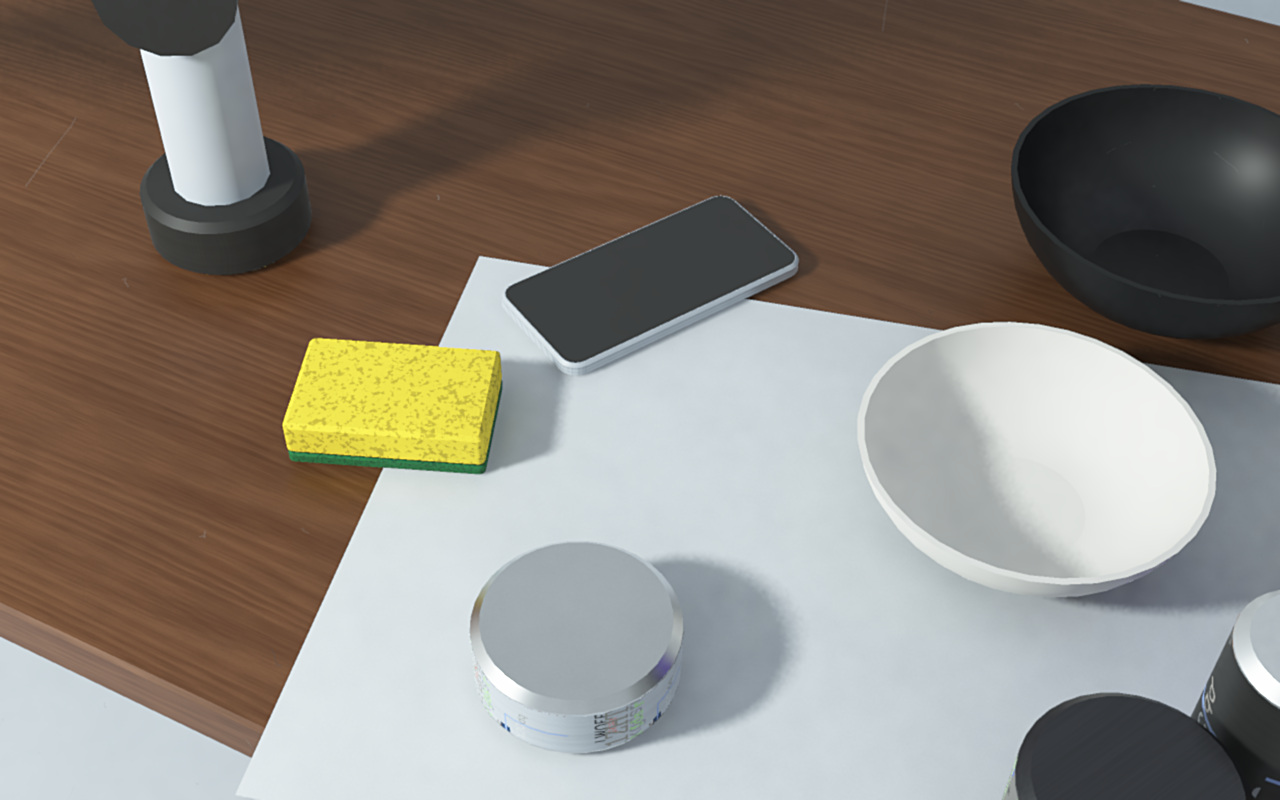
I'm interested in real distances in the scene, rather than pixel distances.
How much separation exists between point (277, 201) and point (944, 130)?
0.381 m

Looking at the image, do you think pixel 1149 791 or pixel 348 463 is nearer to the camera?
pixel 1149 791

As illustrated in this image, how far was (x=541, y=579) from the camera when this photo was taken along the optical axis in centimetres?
64.2

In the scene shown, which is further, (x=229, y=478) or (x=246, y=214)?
(x=246, y=214)

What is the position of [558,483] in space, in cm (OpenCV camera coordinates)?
(-3.7, 3.8, 72.4)

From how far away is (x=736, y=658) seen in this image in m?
0.659

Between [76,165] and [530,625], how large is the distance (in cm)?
43.3

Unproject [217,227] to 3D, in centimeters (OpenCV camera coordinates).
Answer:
(-21.2, -8.6, 79.6)

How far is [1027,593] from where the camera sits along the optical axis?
64.6cm

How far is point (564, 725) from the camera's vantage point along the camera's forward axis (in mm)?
608

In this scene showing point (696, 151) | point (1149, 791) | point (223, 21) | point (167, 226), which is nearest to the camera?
point (1149, 791)

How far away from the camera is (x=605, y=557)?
65.0 cm

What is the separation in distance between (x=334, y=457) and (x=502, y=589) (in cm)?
13.2

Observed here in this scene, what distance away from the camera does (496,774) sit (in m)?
0.619

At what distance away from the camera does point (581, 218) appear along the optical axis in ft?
2.813

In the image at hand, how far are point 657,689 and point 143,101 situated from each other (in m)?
0.516

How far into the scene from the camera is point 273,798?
611mm
